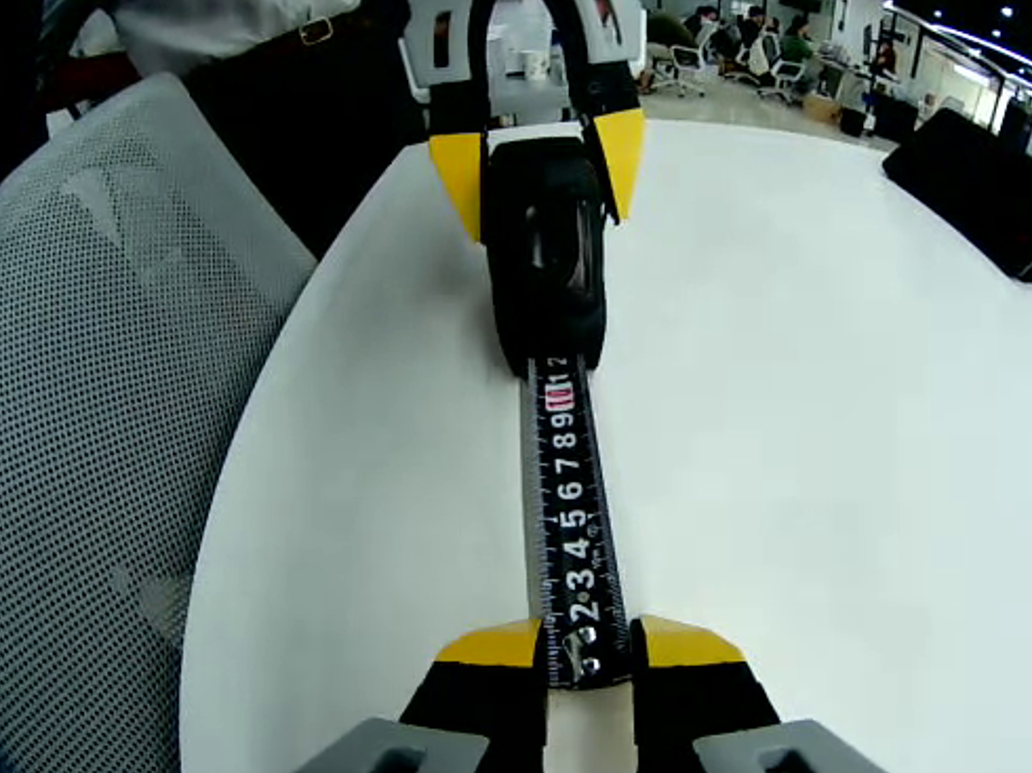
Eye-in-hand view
(1) How wide is the tape measure at pixel <586, 626>, for grasping purposes (cm)?
Solution: 2.1 cm
(2) Quick one: depth of the tape measure at pixel <586, 626> (cm)?
Solution: 11.1 cm
